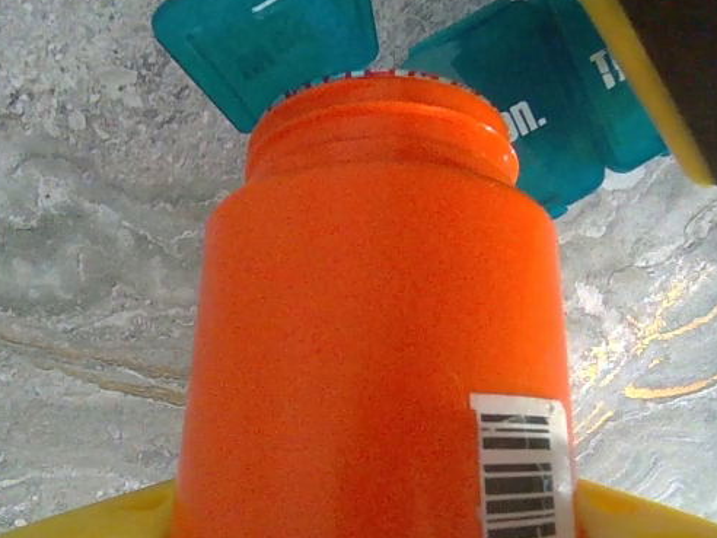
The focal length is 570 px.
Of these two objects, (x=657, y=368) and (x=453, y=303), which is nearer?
(x=453, y=303)

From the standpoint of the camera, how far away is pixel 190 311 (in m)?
0.135

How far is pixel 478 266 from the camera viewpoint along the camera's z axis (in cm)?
6.4

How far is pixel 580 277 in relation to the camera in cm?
13.7

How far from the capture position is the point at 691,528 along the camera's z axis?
0.065 meters

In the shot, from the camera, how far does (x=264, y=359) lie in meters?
0.061

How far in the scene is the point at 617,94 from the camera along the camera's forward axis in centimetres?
10.6

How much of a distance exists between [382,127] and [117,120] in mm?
79

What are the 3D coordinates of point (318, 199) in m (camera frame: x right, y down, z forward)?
(-0.004, -0.008, 0.065)

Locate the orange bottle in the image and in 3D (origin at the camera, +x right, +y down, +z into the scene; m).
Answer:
(372, 381), at (0.001, 0.011, 0.058)

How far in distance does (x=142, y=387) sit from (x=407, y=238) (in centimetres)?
10.0

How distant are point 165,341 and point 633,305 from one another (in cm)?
11.4

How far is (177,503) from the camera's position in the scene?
0.066 meters

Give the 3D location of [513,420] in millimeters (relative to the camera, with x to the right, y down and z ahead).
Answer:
(17, 16, 61)

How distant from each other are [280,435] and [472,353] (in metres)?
0.022

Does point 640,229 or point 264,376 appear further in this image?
point 640,229

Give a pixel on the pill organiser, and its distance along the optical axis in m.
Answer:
(532, 133), 0.108 m

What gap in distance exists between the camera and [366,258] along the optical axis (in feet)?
0.203
